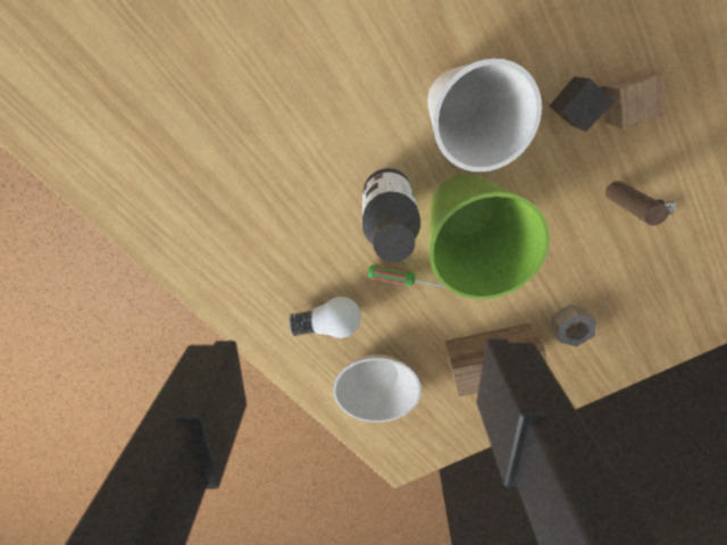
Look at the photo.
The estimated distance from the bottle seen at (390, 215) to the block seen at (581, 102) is 0.180m.
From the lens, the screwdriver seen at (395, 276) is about 0.417m away.
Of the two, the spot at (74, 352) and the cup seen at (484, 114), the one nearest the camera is the cup seen at (484, 114).
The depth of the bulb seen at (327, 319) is 0.416m.
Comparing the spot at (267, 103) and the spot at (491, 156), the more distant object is the spot at (267, 103).
